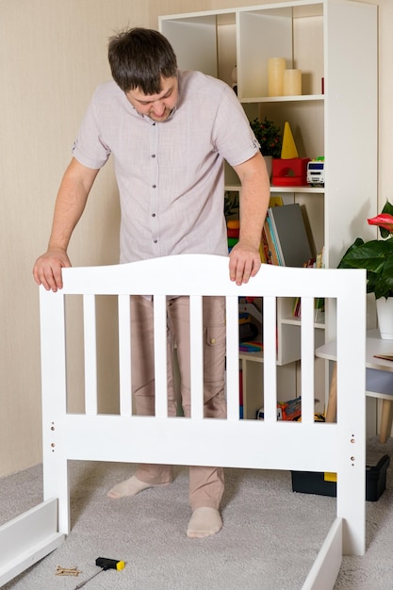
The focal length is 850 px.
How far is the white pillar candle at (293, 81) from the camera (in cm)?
270.5
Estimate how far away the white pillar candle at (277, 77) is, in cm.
272.1
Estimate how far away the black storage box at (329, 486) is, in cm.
234.4
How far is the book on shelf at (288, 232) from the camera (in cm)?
279.5
